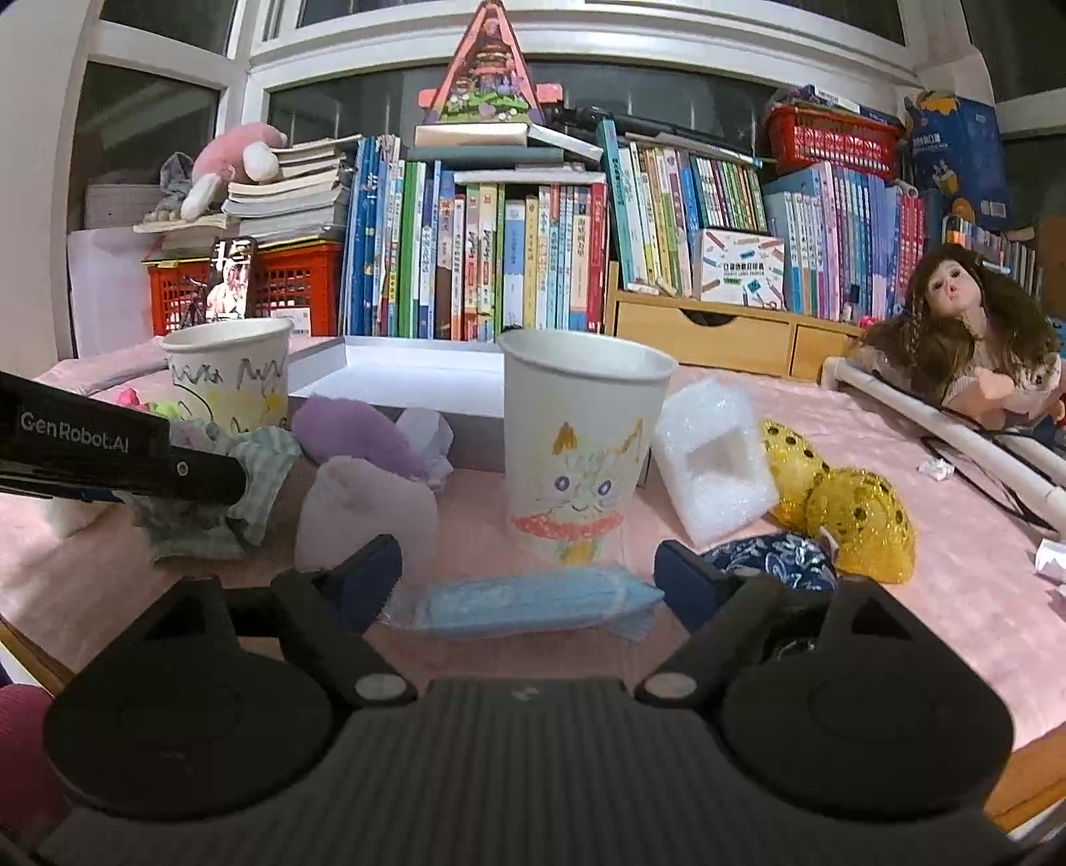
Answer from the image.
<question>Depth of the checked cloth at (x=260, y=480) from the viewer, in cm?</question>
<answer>16.8 cm from the camera.</answer>
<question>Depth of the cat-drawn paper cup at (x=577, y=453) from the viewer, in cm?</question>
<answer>18.4 cm from the camera.</answer>
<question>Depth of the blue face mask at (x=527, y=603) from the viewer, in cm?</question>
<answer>12.1 cm from the camera.</answer>
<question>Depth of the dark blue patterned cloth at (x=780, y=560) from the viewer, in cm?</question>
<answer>16.2 cm from the camera.</answer>
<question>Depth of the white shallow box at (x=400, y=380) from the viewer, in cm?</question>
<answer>45.6 cm from the camera.</answer>
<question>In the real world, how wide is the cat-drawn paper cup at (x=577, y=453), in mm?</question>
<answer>Approximately 58 mm.</answer>
